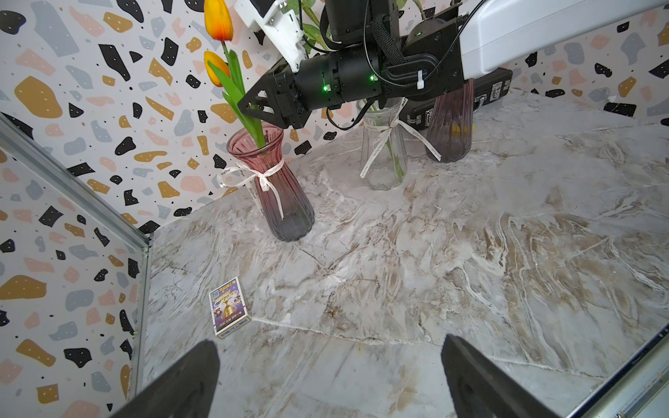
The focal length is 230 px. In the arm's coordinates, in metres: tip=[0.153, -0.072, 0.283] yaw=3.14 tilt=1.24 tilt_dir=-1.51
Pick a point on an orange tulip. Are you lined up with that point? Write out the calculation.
Orange tulip: at (221, 64)
Going straight down, the gripper lands: below the image
Error right in the image ≈ -0.143 m
Error up in the image ≈ 0.331 m
Image right, in the arm's axes = (cos(yaw), sin(yaw)) = (cos(3.14), sin(3.14)) = (-1.000, 0.002)
Image up, in the arm's axes = (-sin(yaw), cos(yaw)) = (-0.002, -1.000)
Move = error right × image right + error up × image up = -0.143 × (-1.000, 0.002) + 0.331 × (-0.002, -1.000) = (0.142, -0.331) m
Target = tip + move = (0.153, -0.072) + (0.142, -0.331) = (0.295, -0.403) m
Length of the move = √(0.142² + (-0.331)²) = 0.360 m
Lined up (within 0.02 m)? 0.360 ≥ 0.02, so no
